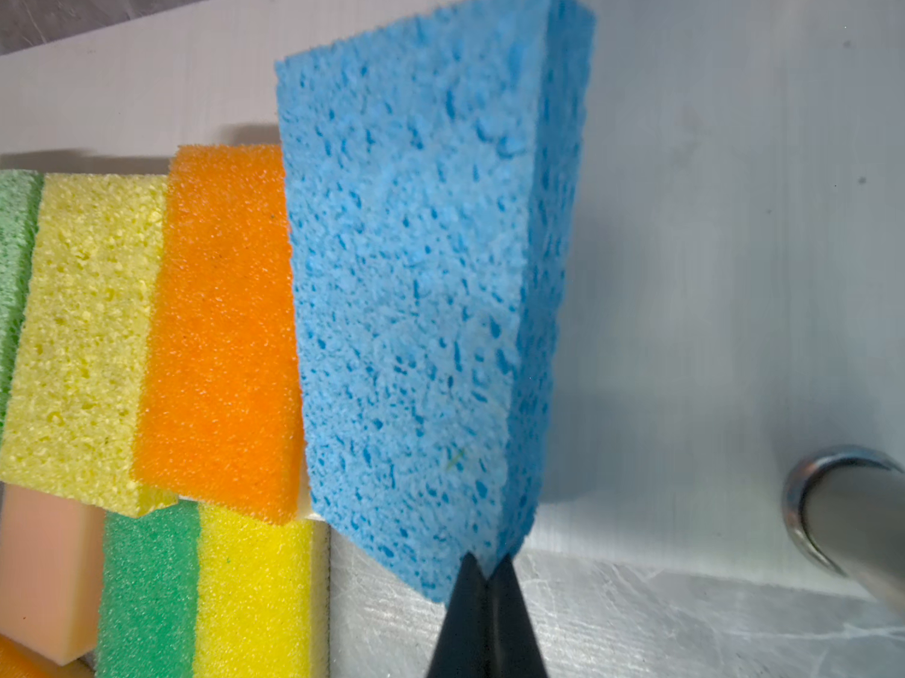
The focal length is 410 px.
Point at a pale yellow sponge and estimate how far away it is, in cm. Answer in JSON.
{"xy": [80, 363], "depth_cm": 16.1}
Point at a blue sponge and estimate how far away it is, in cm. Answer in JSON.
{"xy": [434, 112], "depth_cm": 7.4}
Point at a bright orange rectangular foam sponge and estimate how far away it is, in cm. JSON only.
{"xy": [221, 425], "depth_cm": 13.6}
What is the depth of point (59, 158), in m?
0.19
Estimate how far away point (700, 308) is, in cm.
11.7
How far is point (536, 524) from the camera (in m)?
0.13
